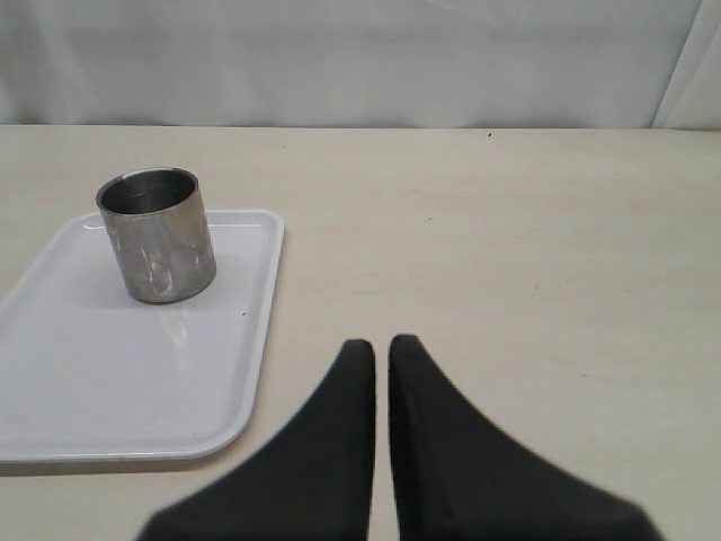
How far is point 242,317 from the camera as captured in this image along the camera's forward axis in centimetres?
42.9

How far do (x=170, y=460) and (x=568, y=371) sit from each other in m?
0.26

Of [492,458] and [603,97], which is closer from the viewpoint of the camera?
[492,458]

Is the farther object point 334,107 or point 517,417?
point 334,107

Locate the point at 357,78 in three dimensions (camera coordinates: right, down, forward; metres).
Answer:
(-0.002, -0.219, 0.719)

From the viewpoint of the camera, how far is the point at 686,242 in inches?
20.14

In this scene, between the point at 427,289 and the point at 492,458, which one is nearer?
the point at 492,458

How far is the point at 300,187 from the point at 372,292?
19.9cm

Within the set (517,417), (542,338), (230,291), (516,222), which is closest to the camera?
(517,417)

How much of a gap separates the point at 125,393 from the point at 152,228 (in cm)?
11.5

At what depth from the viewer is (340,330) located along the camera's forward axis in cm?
41.6

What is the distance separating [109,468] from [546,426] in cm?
26.1

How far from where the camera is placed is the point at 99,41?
0.69 meters

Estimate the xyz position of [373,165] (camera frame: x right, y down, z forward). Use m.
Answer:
(0.016, -0.097, 0.650)

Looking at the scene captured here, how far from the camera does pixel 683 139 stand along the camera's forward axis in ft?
2.31

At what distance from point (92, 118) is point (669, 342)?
72.0 cm

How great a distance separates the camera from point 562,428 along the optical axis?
34.4 centimetres

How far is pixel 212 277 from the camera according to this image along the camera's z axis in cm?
46.7

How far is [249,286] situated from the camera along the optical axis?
46.0 centimetres

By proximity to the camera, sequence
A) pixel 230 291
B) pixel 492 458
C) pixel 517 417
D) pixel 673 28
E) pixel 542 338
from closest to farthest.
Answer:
1. pixel 492 458
2. pixel 517 417
3. pixel 542 338
4. pixel 230 291
5. pixel 673 28

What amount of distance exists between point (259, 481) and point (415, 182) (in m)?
0.56

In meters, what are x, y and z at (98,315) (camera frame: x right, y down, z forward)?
(-0.201, 0.052, 0.431)

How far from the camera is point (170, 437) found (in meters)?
0.34
